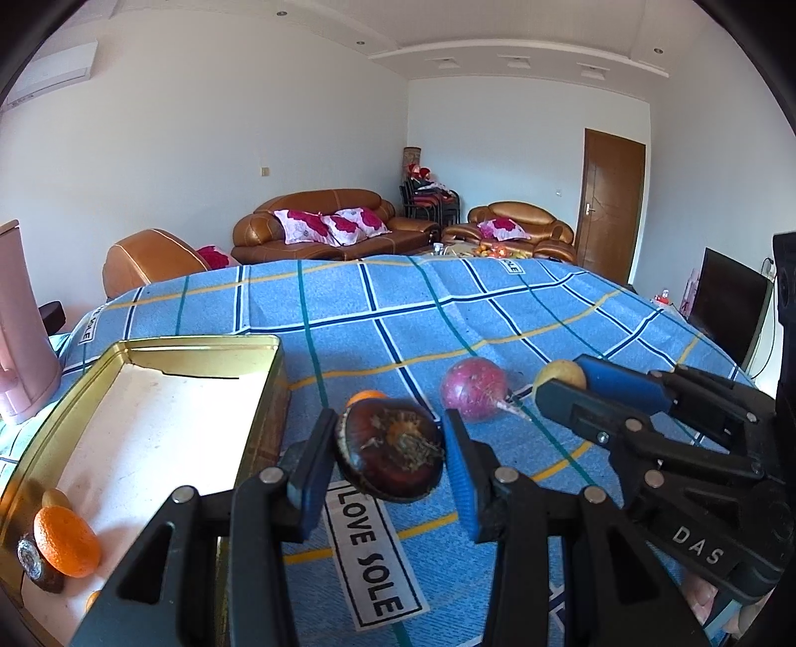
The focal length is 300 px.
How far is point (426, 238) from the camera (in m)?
3.182
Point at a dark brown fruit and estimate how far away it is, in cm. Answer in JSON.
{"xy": [389, 457], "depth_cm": 9.2}
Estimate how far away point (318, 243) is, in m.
2.179
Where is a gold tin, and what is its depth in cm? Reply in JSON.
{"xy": [199, 349], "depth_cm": 23.3}
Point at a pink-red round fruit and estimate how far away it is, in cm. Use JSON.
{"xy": [473, 388], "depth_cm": 20.3}
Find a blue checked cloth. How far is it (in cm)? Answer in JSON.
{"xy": [448, 309], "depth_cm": 35.4}
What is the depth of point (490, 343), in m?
0.312
